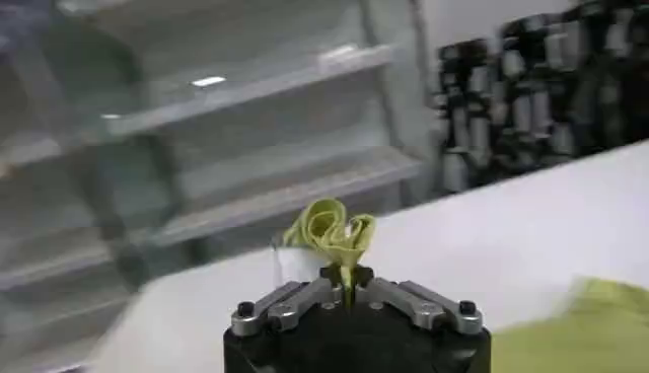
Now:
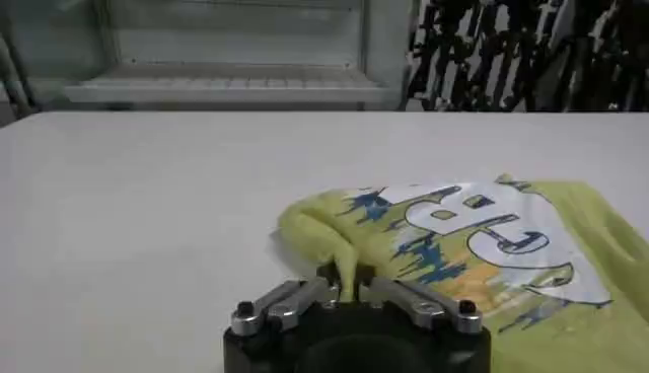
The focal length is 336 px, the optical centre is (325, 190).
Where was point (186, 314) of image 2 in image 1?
out of view
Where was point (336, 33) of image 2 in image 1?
[361, 118]
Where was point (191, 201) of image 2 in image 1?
hidden
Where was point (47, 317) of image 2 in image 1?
out of view
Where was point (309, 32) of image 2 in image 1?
[338, 125]
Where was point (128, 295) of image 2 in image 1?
out of view
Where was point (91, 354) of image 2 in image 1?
out of view
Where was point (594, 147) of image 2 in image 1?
out of view
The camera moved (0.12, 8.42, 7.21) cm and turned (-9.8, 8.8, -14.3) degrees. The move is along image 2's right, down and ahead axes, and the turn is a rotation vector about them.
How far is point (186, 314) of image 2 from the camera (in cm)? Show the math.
Same point in image 1: out of view, so can't triangulate
Depth ~ 18.6 cm
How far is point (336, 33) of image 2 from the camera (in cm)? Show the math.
Same point in image 1: (361, 118)
Lens distortion: small
Without the rotation = (361, 118) rotated by (9.8, -8.8, 14.3) degrees = (335, 62)
Parallax in y = 62 - 33 = 29 px
Pixels from centre = 62 - 190 = -128 px
Depth = (focal length * move down - pixels from centre * move ahead) / parallax = (336 * 8.42 - (-128) * 7.21) / 29 = (2829.12 - (-922.88)) / 29 = 3752 / 29 = 129.4 cm
